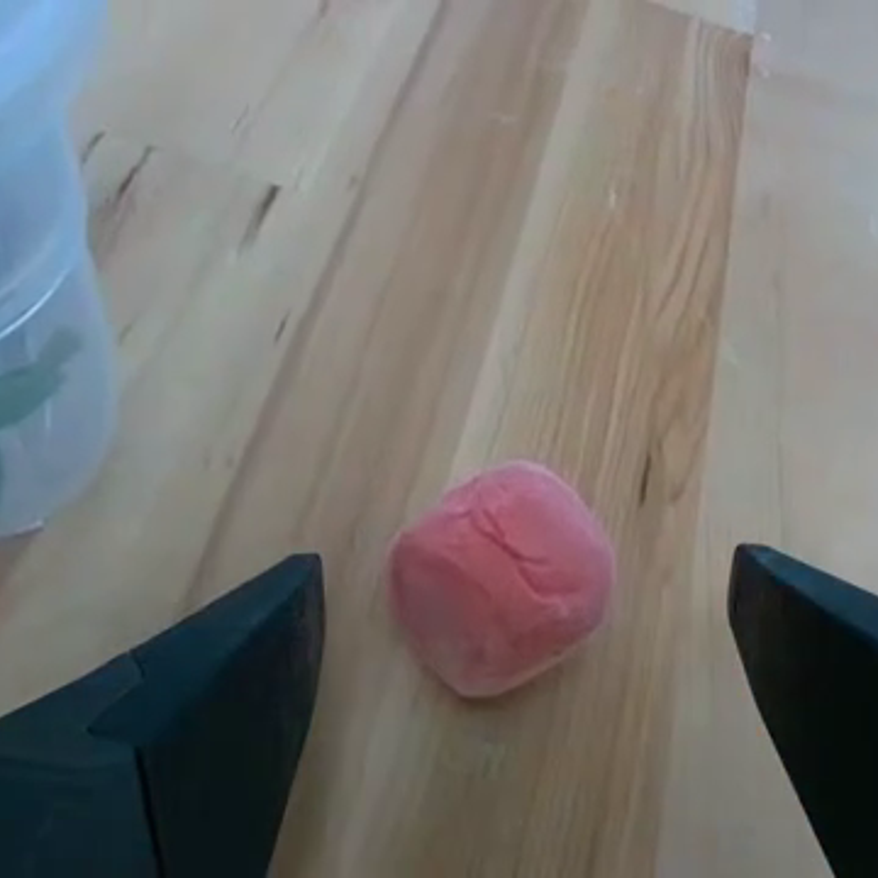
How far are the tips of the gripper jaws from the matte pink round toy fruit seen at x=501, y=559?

Around 0.006 m to the matte pink round toy fruit seen at x=501, y=559.

